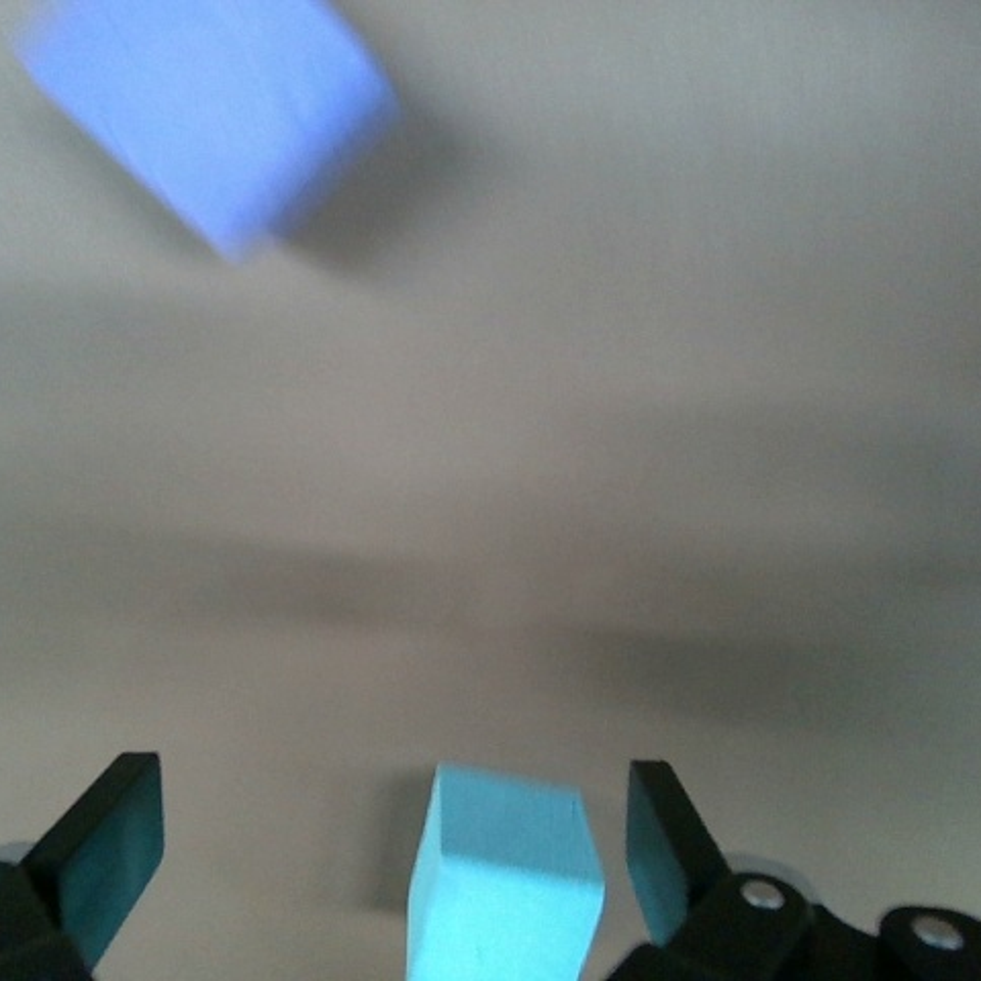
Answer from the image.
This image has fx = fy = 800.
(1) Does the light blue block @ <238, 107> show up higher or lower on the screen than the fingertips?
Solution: Higher
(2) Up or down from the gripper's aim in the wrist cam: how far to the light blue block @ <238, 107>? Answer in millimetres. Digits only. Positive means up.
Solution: 150
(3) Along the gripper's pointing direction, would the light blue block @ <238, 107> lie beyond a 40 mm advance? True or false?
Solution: False
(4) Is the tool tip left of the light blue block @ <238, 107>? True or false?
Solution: False
